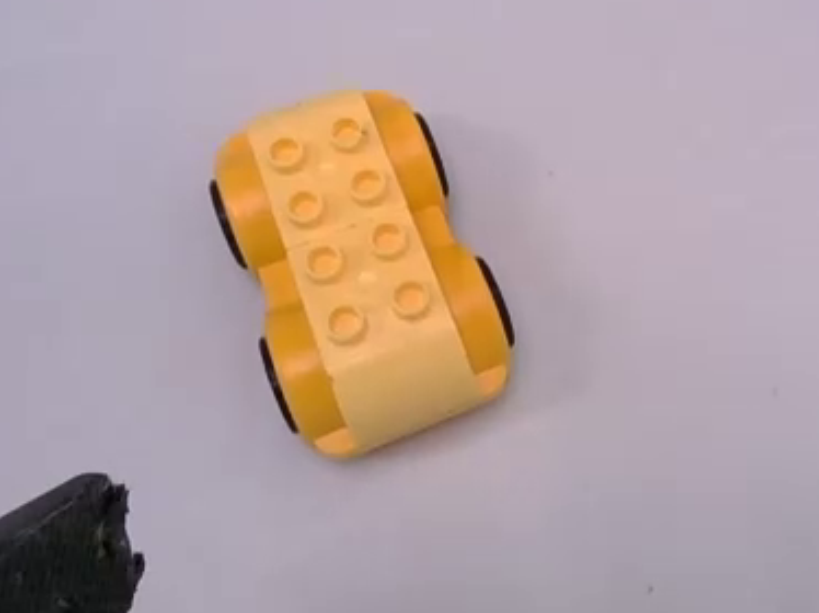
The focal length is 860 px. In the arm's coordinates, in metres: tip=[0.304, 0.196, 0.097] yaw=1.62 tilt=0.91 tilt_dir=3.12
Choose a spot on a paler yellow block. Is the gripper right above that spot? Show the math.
Paler yellow block: at (388, 327)
Going straight down, the gripper lands at: (505, 580)
Gap right in the picture ≈ -0.028 m
Gap up in the picture ≈ 0.052 m
Picture right, in the arm's axes = (cos(yaw), sin(yaw)) = (cos(1.62), sin(1.62)) = (-0.049, 0.999)
Picture up, in the arm's axes = (-sin(yaw), cos(yaw)) = (-0.999, -0.049)
Move = gap right × picture right + gap up × picture up = -0.028 × (-0.049, 0.999) + 0.052 × (-0.999, -0.049) = (-0.051, -0.031) m
New position = tip + move = (0.304, 0.196) + (-0.051, -0.031) = (0.253, 0.165) m
Distance to move = √((-0.051)² + (-0.031)²) = 0.060 m
Lined up (within 0.02 m)? 0.060 ≥ 0.02, so no
